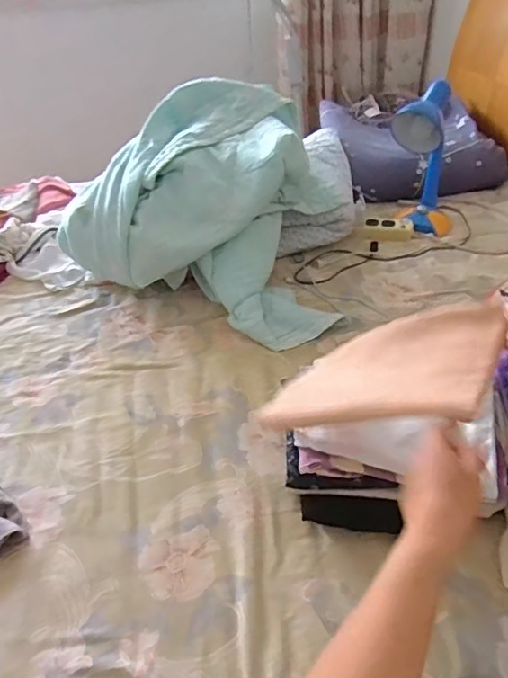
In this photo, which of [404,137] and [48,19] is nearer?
[404,137]

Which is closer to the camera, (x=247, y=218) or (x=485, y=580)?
(x=485, y=580)

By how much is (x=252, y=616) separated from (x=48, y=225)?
1.232 metres

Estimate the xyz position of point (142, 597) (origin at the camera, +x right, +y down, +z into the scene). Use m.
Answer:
(-0.143, 0.333, 0.671)

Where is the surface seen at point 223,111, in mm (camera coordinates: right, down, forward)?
(-74, -545, 1345)

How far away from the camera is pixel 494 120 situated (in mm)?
1719

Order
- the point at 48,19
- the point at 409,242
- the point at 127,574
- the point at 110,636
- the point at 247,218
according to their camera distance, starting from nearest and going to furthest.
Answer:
the point at 110,636, the point at 127,574, the point at 247,218, the point at 409,242, the point at 48,19

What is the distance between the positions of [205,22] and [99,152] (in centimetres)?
78.9

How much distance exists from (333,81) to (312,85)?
93 millimetres

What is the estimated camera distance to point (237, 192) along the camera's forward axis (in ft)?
3.824

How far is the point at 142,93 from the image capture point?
102.09 inches

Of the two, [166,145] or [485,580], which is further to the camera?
[166,145]

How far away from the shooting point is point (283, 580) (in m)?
0.680

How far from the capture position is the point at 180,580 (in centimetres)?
68.7

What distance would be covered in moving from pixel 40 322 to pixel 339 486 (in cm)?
79.1

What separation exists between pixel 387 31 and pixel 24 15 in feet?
5.045

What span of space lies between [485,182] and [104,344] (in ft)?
3.866

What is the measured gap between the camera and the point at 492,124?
1.724m

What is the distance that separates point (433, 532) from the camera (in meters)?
0.420

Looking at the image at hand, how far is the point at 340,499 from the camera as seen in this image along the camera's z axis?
742 millimetres

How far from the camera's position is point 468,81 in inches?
72.80

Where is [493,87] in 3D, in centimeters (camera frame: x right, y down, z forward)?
(73.2, -76.5, 172.4)

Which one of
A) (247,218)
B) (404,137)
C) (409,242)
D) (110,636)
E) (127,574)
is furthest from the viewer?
(409,242)
